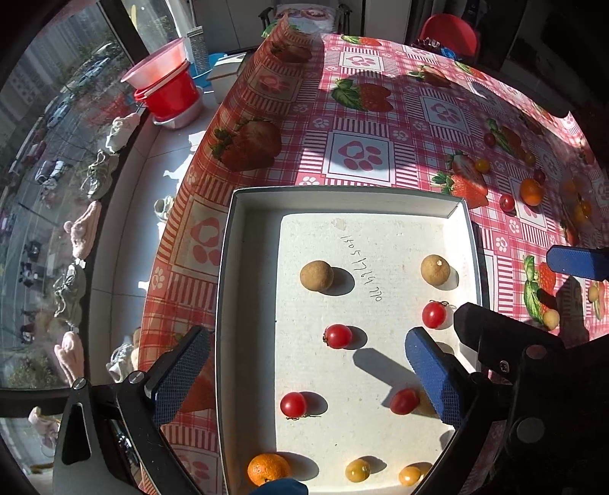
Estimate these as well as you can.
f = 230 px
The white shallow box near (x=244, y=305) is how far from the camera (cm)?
19.2 centimeters
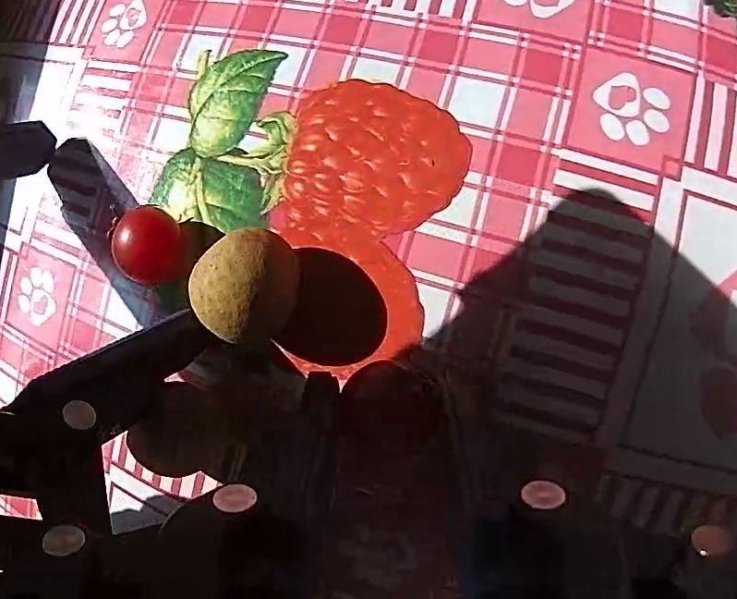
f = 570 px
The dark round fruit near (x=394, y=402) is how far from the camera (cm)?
13.2 centimeters
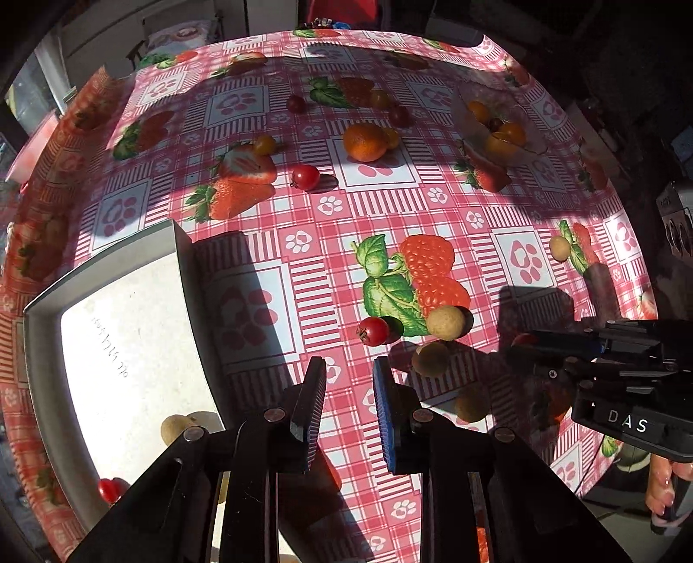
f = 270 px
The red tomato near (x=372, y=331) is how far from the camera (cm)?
16.5 centimeters
